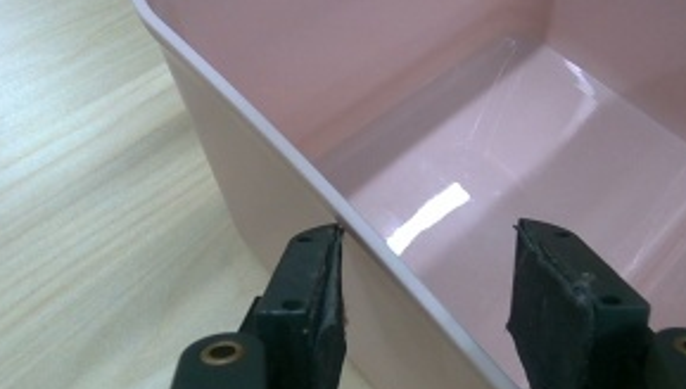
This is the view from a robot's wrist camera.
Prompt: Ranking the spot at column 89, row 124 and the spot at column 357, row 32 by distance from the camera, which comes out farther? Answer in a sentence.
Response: That would be the spot at column 89, row 124.

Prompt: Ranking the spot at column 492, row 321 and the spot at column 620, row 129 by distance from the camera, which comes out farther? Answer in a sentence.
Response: That would be the spot at column 620, row 129.

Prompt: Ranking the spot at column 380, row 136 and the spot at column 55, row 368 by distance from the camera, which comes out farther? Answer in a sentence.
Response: That would be the spot at column 380, row 136.

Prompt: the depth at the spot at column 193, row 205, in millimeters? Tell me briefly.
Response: Approximately 246 millimeters.

